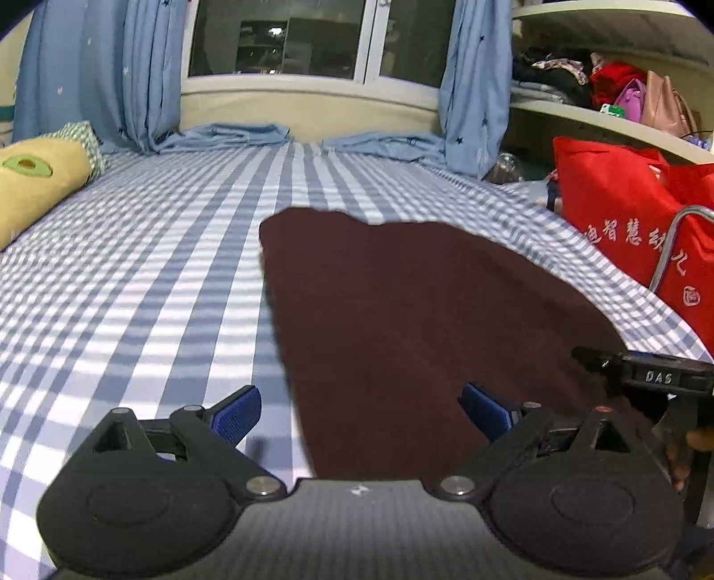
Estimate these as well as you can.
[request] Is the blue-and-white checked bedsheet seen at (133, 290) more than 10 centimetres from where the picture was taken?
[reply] Yes
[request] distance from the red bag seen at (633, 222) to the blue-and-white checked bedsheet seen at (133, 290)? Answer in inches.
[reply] ~31.9 inches
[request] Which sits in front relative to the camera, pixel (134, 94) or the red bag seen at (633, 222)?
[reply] The red bag seen at (633, 222)
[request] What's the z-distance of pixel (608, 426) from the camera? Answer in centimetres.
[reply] ~7.4 centimetres
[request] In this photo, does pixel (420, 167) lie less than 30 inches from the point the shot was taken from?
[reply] No
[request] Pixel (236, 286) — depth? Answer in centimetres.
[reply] ~32.1 centimetres
